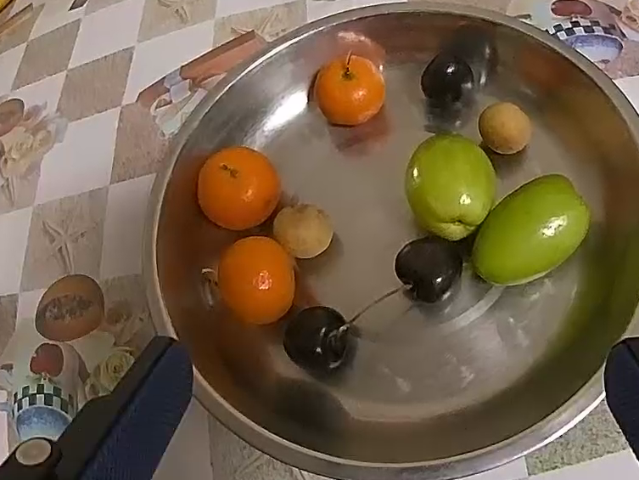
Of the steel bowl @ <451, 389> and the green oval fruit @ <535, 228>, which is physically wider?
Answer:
the steel bowl
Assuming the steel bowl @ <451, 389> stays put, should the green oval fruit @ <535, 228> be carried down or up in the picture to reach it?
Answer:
down
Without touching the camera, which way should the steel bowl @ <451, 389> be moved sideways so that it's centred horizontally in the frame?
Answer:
left
